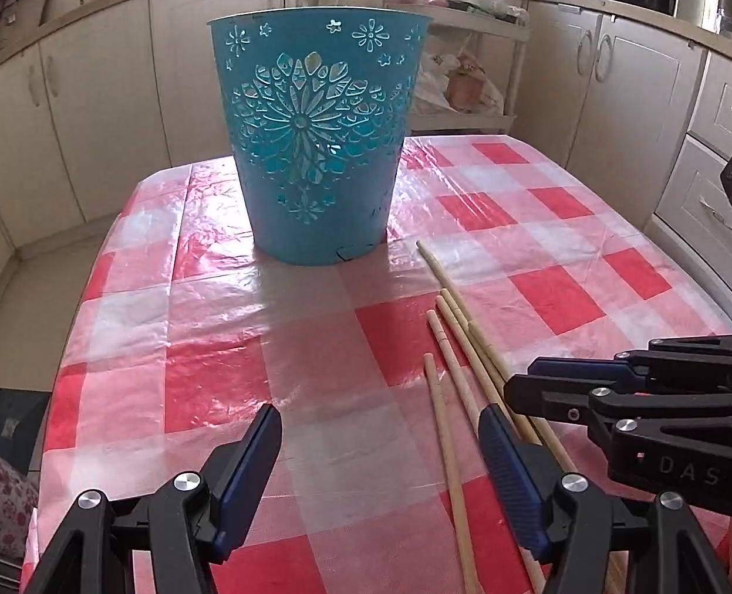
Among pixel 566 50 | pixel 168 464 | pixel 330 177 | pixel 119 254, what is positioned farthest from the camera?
pixel 566 50

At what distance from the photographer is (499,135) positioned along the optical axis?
44.5cm

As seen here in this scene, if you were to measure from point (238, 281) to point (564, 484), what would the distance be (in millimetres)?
208

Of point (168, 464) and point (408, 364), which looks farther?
point (408, 364)

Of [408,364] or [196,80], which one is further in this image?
[196,80]

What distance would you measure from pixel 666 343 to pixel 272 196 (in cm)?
22.4

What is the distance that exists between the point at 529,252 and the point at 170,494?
0.272 m

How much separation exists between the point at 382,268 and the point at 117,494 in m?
0.204

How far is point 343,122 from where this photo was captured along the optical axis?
0.167 m

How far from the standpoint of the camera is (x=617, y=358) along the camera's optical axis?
135mm

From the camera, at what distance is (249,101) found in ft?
0.519

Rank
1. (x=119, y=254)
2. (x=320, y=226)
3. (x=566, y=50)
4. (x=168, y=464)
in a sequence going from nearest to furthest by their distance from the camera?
(x=168, y=464) < (x=320, y=226) < (x=119, y=254) < (x=566, y=50)

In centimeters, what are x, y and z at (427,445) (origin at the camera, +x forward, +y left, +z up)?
(14.9, -2.7, -6.5)

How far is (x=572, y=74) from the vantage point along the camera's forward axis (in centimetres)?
75.9

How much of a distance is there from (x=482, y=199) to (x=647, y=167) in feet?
2.243

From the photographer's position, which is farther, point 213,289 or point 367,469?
point 213,289

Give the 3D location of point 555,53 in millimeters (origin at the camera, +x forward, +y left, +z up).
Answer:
(784, -548, 736)

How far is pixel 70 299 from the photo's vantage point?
789 mm

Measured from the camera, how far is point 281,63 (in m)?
0.139

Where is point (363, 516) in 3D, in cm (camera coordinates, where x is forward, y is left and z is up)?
(12.4, 0.2, -8.6)

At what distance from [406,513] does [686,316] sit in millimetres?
276

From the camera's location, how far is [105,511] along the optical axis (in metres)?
0.057

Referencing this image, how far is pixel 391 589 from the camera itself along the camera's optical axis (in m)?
0.101
